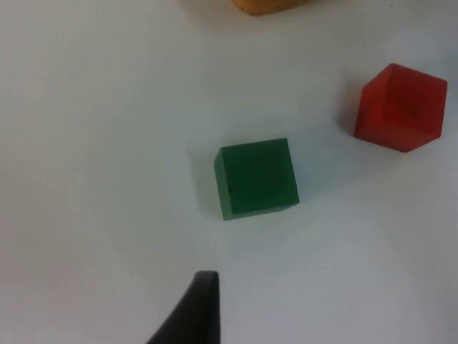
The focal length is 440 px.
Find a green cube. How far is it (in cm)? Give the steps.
Location: (256, 178)
Opposite edges: (249, 143), (261, 213)
Size in the image = √((261 − 249)² + (213 − 143)²) = 71 px
Actual size ≈ 5.1 cm
Depth = focal length × actual size ÷ size in the image = 440 × 5.1 ÷ 71 = 31.6 cm
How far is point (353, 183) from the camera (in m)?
0.370
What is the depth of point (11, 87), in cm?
34.6
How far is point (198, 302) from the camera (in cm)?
9.5
